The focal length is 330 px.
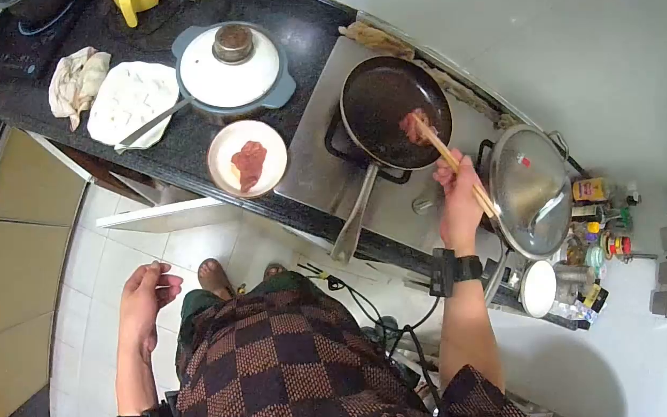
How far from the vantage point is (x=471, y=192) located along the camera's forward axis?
1.587 ft

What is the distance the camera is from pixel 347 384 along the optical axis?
300 millimetres

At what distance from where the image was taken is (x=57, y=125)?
1.858 ft

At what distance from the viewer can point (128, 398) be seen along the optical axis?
1.036 feet

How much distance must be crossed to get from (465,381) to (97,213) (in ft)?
4.916

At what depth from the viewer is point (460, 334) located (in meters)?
0.417

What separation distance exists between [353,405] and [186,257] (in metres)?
1.210

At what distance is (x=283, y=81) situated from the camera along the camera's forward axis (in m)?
0.607

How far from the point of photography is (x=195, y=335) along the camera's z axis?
0.480 meters

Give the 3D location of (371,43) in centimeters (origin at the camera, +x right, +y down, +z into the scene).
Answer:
(9.4, -42.1, 75.5)

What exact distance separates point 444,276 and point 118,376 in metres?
0.484

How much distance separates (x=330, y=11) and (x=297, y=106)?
295 millimetres

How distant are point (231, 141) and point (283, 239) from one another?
808mm

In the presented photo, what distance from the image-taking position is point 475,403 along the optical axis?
0.944ft

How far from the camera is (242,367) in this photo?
31.3 centimetres

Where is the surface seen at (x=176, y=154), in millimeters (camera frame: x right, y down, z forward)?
(-327, -119, 625)

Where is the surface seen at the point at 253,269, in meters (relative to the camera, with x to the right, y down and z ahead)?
(-0.353, 0.268, 1.406)
